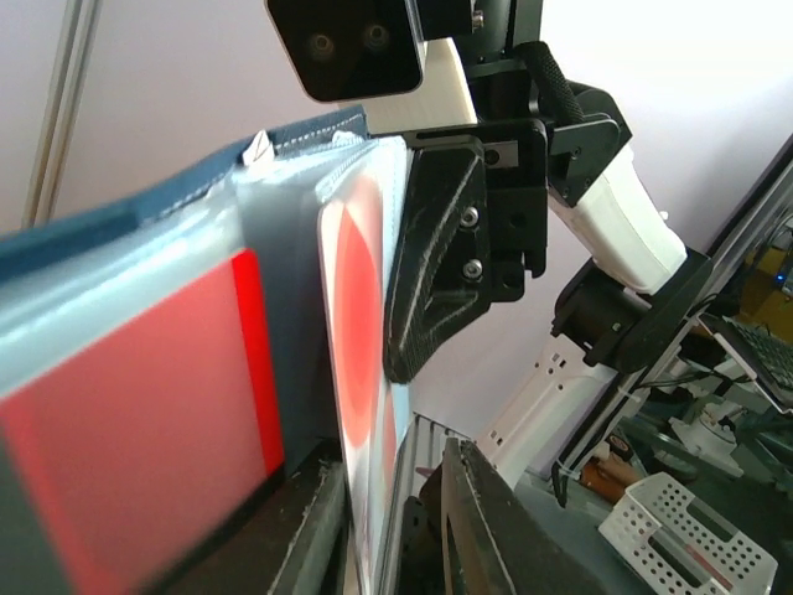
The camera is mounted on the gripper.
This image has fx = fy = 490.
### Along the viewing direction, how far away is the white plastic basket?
Measured from the camera, the white plastic basket is 27.2 in away.

